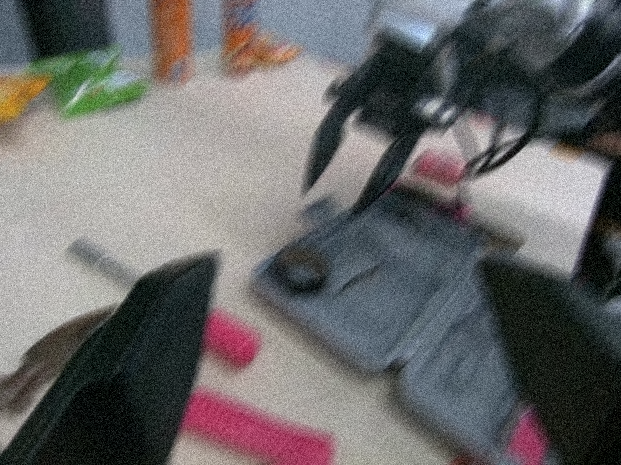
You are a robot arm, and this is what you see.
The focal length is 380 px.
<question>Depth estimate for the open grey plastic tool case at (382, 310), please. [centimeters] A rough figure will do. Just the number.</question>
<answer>29</answer>
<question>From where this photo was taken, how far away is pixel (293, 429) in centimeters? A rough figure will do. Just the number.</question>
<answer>20</answer>
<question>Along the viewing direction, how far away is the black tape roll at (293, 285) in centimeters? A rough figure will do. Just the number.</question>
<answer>28</answer>
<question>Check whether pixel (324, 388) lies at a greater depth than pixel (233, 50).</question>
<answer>No.</answer>
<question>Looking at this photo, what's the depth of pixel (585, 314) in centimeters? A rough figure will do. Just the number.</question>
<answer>7</answer>
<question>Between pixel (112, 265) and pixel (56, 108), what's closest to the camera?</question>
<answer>pixel (112, 265)</answer>
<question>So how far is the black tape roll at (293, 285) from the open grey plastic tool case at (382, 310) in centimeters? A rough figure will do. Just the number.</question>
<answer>7</answer>
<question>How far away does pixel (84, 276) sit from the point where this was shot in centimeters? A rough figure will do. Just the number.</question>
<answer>28</answer>
